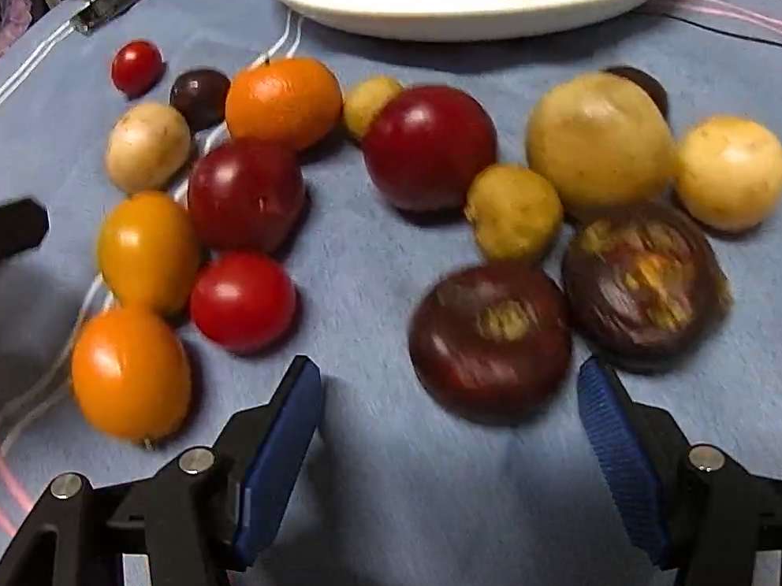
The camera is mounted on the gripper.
> Would cropping away the right half of this picture keep the green-yellow fruit at [514, 211] in view?
[A] yes [B] no
[B] no
> A mislabeled point sits on the dark red fruit at [430, 139] although it was supposed to mark the tan fruit at [597, 136]. Is the mistake an offset to the left or right?
[A] left [B] right
[A] left
> If the tan fruit at [597, 136] were pushed sideways until it fit snugly against the dark red fruit at [430, 139], which way would it travel in the photo, left or right?
[A] right [B] left
[B] left
